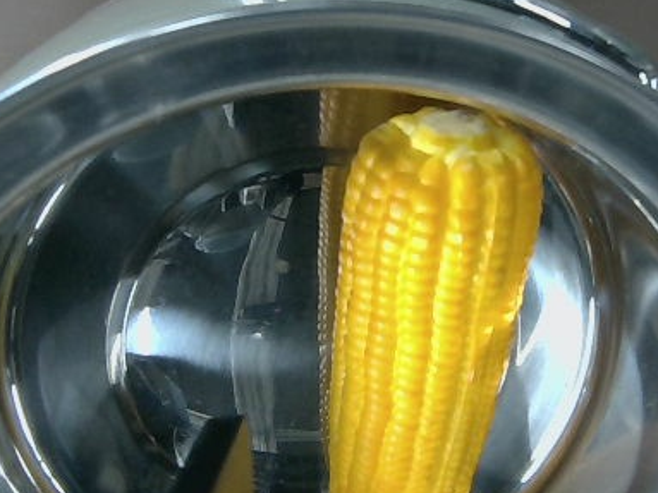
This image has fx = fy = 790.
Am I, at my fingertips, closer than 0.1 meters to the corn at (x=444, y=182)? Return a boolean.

true

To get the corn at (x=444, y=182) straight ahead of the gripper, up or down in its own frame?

up

